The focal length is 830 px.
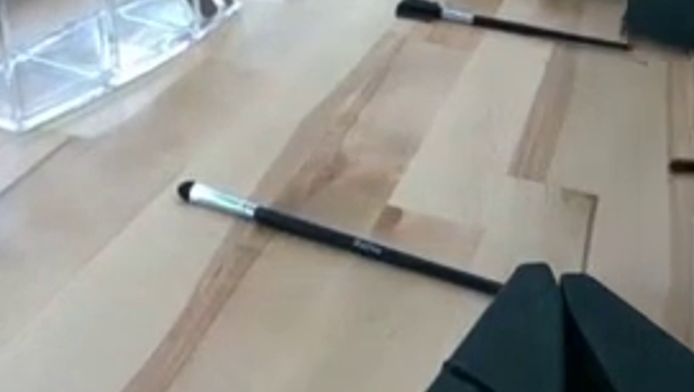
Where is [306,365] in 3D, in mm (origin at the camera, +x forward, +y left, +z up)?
(279, 12, -55)

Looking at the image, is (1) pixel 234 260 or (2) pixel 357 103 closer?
(1) pixel 234 260

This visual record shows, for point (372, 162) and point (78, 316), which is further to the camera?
point (372, 162)

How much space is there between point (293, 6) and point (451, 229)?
0.784 feet

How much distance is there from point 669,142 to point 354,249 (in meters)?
0.188

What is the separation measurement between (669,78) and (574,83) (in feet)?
0.205

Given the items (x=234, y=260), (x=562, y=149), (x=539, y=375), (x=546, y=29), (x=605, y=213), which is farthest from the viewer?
(x=546, y=29)

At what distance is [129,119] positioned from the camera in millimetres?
406

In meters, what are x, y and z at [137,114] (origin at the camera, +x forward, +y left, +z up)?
(0.408, 0.095, 0.039)

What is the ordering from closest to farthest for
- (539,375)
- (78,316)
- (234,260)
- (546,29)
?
(539,375) → (78,316) → (234,260) → (546,29)

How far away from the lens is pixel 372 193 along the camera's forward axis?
362 mm

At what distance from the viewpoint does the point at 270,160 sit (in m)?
0.381

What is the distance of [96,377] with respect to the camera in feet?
0.896

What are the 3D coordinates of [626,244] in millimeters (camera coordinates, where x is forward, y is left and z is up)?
(337, -118, -21)

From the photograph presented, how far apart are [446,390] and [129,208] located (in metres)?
0.290

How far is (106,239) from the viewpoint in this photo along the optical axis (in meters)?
0.330

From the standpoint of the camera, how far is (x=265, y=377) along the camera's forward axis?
274 millimetres

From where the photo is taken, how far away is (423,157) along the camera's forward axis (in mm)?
388

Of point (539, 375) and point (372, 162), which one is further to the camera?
point (372, 162)

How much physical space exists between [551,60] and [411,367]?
266mm

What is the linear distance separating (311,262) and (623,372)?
9.87 inches

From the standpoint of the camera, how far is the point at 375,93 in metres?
0.437

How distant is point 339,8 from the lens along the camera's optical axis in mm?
531
